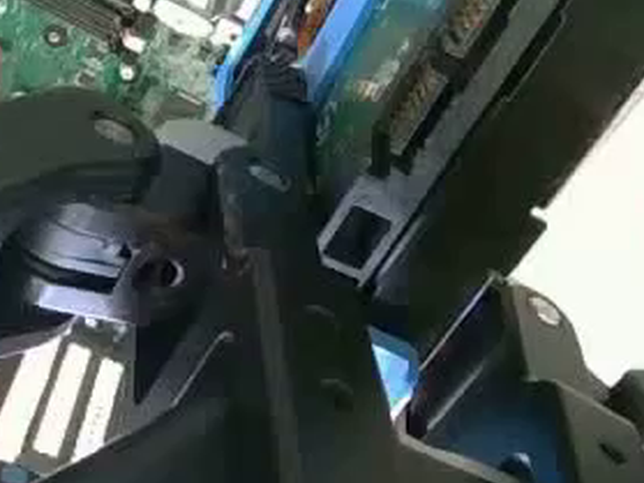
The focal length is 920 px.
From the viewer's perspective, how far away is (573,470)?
88mm

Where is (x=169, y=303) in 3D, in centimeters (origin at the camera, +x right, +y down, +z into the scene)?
(-1.8, 0.7, 11.0)

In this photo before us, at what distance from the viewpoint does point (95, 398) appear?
0.523m

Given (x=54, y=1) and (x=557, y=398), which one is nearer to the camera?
(x=557, y=398)

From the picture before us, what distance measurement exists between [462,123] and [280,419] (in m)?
0.057

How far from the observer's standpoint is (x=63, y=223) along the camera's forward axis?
10.5 centimetres

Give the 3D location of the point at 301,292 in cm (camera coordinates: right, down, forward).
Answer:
(-0.2, 0.5, 9.3)

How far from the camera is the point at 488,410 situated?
0.372 feet

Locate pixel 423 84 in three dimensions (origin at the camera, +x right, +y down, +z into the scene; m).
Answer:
(0.013, -0.021, 0.120)

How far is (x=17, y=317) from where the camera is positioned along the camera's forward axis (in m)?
0.103

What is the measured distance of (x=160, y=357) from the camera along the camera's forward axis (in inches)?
4.29

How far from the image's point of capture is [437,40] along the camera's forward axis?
11.8cm

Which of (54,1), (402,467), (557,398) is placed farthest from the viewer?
(54,1)

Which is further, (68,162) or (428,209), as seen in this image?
(428,209)

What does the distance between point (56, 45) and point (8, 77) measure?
0.033 metres

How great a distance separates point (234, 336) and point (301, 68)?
8.4 cm

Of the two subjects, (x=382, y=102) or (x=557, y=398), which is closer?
(x=557, y=398)

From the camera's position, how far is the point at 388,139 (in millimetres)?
124

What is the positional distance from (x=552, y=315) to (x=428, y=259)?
0.018m

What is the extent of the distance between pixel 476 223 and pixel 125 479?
0.223 ft

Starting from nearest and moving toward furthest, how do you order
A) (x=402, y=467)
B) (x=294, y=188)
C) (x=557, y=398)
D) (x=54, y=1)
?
(x=402, y=467) → (x=557, y=398) → (x=294, y=188) → (x=54, y=1)

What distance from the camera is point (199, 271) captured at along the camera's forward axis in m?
0.110

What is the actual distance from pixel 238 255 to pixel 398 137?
33mm
